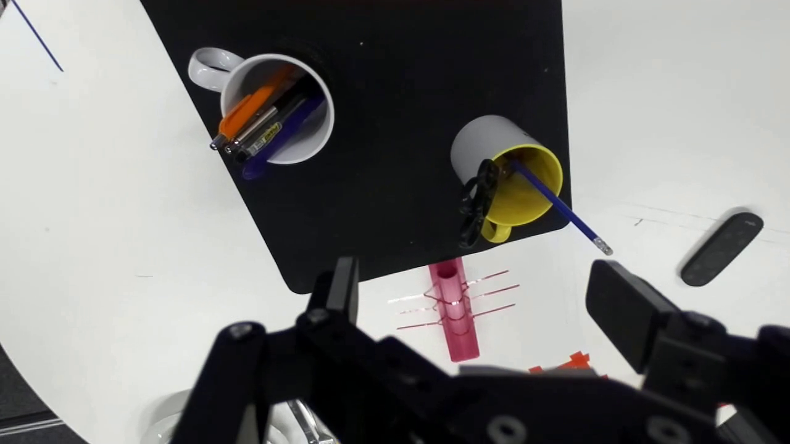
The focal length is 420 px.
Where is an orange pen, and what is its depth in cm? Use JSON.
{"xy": [248, 106], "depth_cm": 34.3}
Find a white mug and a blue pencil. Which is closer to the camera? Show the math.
White mug: at (218, 76), depth ≈ 33.5 cm
Blue pencil: at (516, 165), depth ≈ 41.3 cm
Depths: 33.5 < 41.3
Closer to the camera: white mug
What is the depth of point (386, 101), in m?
0.434
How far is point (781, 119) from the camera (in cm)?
47.2
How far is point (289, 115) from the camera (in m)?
0.368
